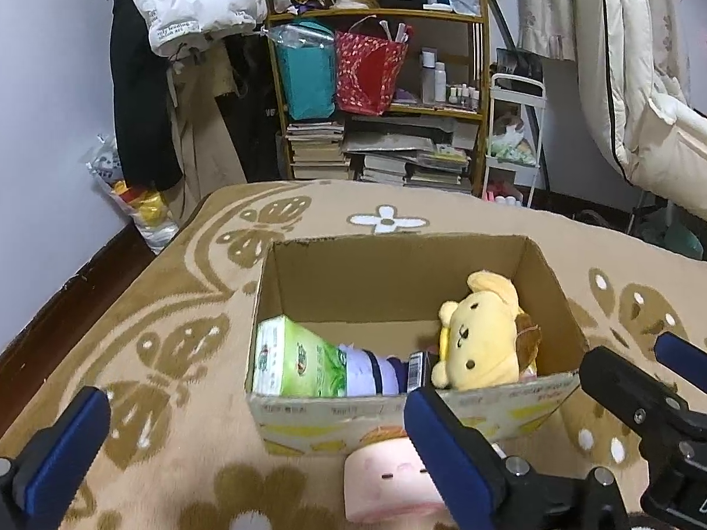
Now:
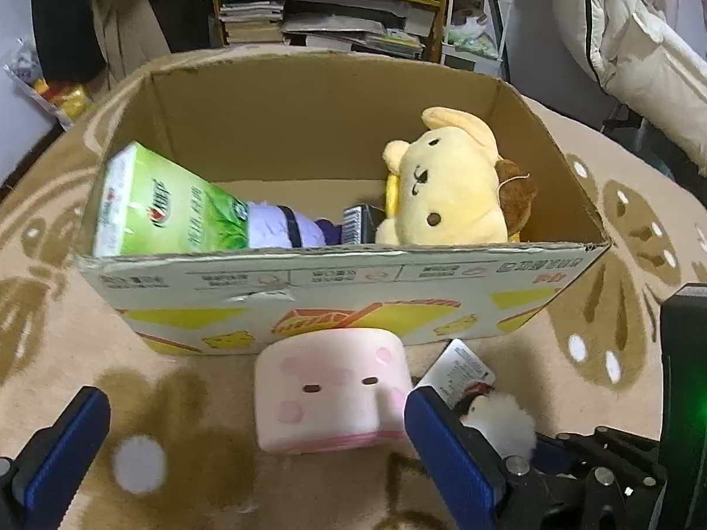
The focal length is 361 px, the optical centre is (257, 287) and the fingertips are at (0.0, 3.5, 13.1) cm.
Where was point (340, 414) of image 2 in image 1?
[405, 493]
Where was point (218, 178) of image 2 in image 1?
[313, 320]
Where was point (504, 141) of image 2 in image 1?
[525, 293]
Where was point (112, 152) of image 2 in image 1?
[261, 316]
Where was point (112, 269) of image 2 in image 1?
[275, 402]
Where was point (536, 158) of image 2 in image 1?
[547, 307]
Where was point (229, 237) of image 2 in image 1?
[336, 378]
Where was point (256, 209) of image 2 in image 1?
[350, 354]
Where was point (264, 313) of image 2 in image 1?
[358, 429]
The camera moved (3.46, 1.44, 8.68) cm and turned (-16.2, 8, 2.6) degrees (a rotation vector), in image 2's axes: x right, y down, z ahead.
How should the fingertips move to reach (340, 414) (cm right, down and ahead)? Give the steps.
Match in image 1: (405, 493)
Lens distortion: too large to triangulate
Depth by eye ~ 14.3 cm
Right of the camera ~ 3.5 cm
Down from the camera ~ 5.4 cm
Offset = (right, down, depth) - fingertips = (3.5, 5.4, 14.3) - (0.0, 3.5, 13.1) = (3.5, 1.9, 1.2) cm
Between the fingers? no
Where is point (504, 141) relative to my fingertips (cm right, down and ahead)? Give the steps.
Match in image 1: (525, 293)
Lens distortion: too large to triangulate
Depth by eye ~ 19.3 cm
Right of the camera ~ 17.2 cm
Down from the camera ~ -10.2 cm
Offset = (right, down, depth) - fingertips = (17.2, -10.2, 19.3) - (0.0, 3.5, 13.1) = (17.2, -13.7, 6.2) cm
Between the fingers? no
